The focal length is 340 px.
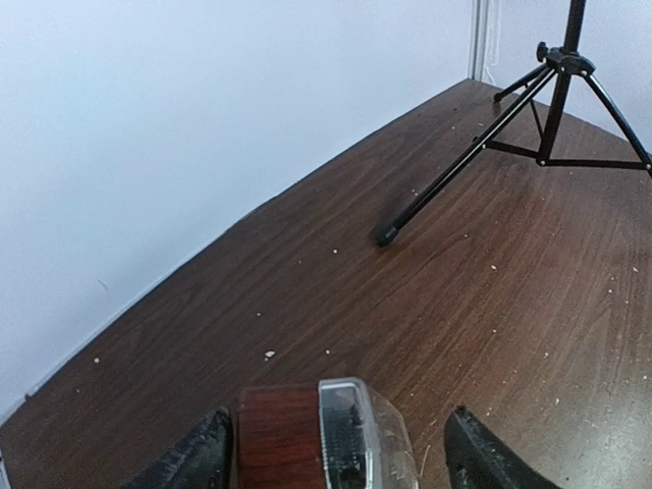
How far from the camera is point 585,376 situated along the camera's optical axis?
0.830 feet

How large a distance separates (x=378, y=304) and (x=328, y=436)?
0.262m

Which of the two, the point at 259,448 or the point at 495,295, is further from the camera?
the point at 495,295

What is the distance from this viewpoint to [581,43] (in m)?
0.500

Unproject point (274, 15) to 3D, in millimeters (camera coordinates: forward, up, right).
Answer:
(333, 282, -72)

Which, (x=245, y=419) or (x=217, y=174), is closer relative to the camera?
(x=245, y=419)

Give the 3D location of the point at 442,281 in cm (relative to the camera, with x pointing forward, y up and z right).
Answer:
(34.5, -2.8, 11.1)

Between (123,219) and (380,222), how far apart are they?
300 millimetres

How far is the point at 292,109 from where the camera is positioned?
0.426m

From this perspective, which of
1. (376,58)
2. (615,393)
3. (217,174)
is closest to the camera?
(615,393)

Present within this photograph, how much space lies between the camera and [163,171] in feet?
1.113

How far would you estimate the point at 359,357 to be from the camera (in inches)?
11.88

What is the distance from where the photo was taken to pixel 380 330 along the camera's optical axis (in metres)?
0.317

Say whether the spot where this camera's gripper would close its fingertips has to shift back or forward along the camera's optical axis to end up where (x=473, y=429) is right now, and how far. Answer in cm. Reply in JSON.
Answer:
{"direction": "back", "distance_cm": 1.7}

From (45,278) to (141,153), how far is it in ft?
0.573

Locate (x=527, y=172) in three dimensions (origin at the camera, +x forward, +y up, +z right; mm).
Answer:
(453, 124, 289)

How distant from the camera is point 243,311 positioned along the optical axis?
347mm

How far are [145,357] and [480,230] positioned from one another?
0.408m

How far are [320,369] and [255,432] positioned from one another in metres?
0.223

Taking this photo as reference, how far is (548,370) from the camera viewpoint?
0.870 ft

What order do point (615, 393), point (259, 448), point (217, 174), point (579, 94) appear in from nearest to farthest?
point (259, 448), point (615, 393), point (217, 174), point (579, 94)

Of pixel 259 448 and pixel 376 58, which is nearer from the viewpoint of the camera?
pixel 259 448

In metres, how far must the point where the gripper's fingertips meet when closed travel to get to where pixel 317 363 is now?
0.215

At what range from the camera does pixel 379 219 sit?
41.4 centimetres

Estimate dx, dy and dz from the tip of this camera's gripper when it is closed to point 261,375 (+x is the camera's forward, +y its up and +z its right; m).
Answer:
(0.205, -0.059, -0.070)

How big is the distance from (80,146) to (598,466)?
21.92 inches

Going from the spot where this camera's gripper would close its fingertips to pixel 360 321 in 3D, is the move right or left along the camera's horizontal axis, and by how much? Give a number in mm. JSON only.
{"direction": "right", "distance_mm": 23}
